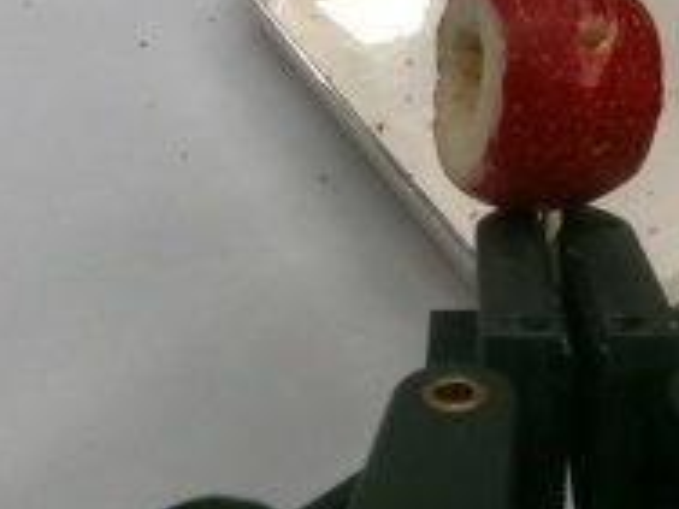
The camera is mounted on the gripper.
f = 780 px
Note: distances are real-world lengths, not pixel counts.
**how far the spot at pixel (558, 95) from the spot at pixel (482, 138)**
Approx. 0.010 meters

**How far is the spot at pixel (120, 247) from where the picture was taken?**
Approx. 0.162 meters

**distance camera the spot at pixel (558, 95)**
Approx. 0.080 meters

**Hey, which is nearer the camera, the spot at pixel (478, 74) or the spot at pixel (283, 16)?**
The spot at pixel (478, 74)

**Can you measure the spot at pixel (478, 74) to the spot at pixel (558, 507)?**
Approx. 0.050 meters

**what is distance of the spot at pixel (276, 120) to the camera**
Approx. 0.186 meters

